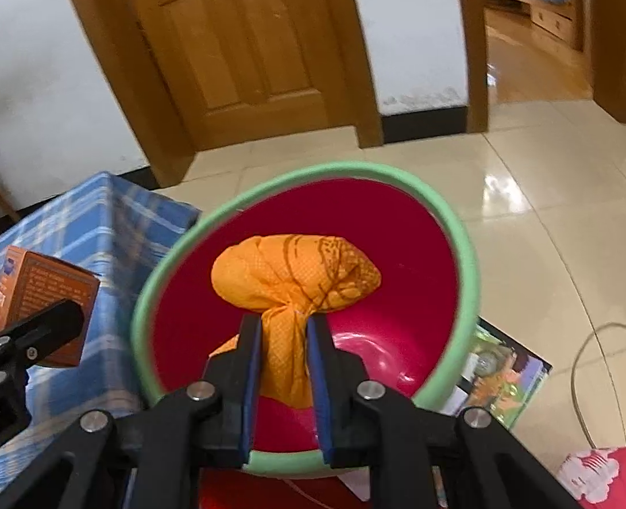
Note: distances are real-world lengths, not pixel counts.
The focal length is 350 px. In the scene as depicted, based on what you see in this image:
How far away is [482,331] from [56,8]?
164.1cm

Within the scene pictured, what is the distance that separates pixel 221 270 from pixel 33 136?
71.55 inches

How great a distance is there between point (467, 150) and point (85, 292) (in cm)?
131.1

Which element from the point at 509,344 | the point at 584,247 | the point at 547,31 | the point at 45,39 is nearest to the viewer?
the point at 509,344

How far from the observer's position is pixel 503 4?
2.790m

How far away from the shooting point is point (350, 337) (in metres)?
0.428

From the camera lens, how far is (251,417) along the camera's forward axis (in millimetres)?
80

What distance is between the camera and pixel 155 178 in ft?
4.740

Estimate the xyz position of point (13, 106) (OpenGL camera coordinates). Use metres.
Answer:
(-1.412, 0.692, -1.108)

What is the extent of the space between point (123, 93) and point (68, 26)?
1.289 feet

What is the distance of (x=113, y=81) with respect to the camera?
109.3 cm

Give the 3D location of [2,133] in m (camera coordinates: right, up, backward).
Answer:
(-1.582, 0.604, -1.196)

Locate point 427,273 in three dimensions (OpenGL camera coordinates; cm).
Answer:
(9.7, -1.6, -28.8)

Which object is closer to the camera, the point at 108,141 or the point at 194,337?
the point at 194,337

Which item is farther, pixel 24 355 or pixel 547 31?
pixel 547 31

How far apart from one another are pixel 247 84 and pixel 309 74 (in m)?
0.271

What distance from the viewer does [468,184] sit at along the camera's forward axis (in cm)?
105.4

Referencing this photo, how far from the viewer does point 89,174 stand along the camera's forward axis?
1.436m

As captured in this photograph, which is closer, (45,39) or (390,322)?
(390,322)

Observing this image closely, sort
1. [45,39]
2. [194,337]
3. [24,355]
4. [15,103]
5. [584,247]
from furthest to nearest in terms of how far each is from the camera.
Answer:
1. [15,103]
2. [45,39]
3. [584,247]
4. [194,337]
5. [24,355]

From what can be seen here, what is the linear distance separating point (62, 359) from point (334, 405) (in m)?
0.135

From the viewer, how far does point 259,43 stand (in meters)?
1.227

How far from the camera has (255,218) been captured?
323mm
